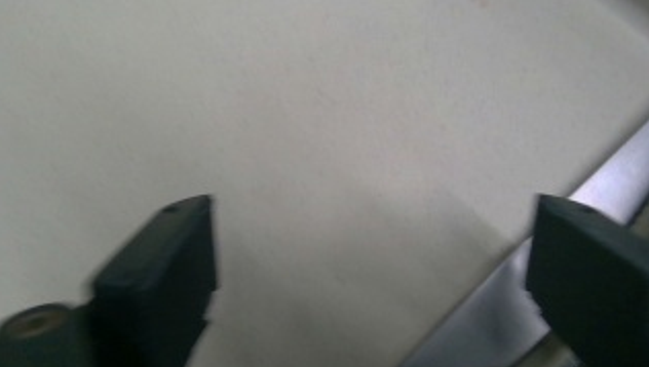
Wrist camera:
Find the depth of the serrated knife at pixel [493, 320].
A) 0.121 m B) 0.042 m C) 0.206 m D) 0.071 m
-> A) 0.121 m
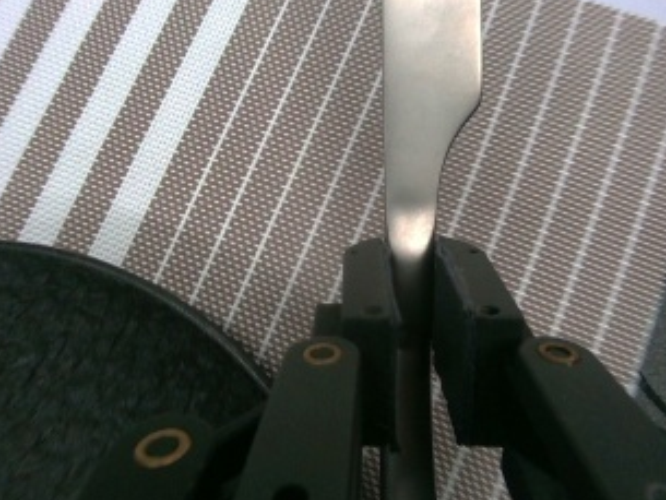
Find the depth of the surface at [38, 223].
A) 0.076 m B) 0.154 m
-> B) 0.154 m
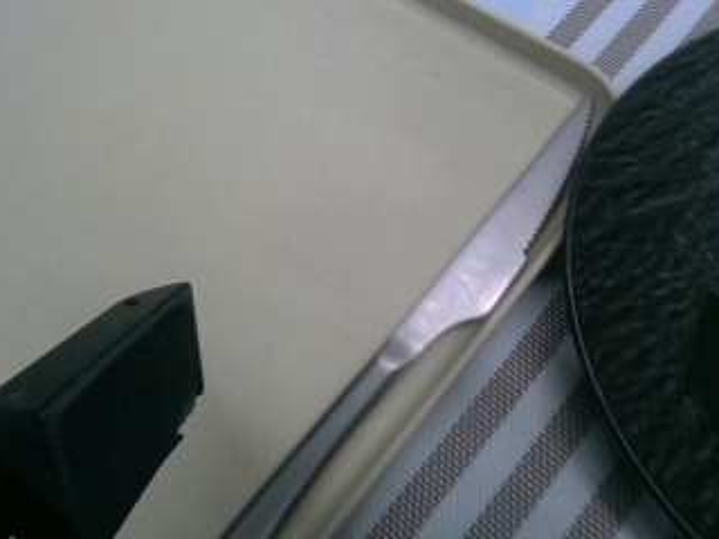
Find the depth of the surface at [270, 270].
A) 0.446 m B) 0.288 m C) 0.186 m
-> C) 0.186 m
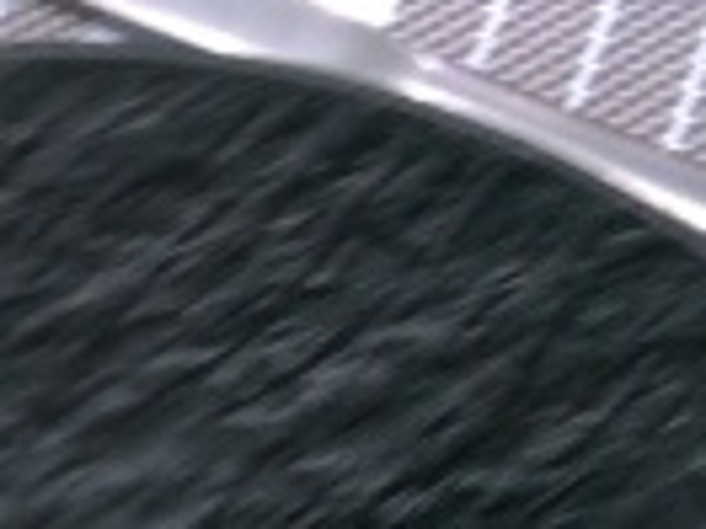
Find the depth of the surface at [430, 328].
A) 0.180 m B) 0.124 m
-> B) 0.124 m
